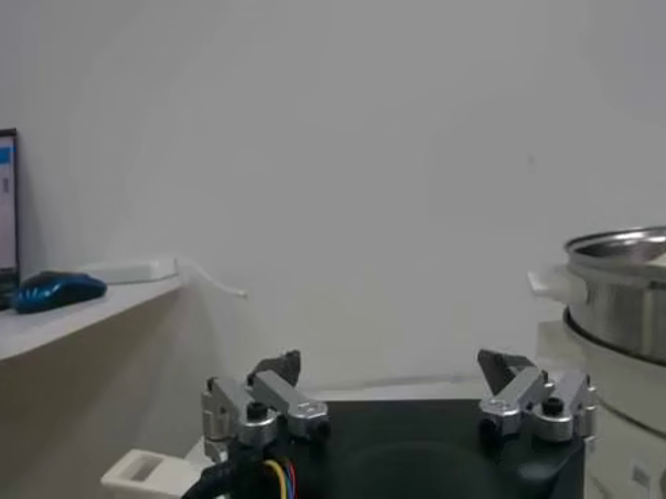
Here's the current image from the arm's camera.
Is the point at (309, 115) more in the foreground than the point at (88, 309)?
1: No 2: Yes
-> 1: No
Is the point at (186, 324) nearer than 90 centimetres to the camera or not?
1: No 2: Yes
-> 2: Yes
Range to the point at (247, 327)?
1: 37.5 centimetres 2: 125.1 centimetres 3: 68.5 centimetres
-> 3: 68.5 centimetres
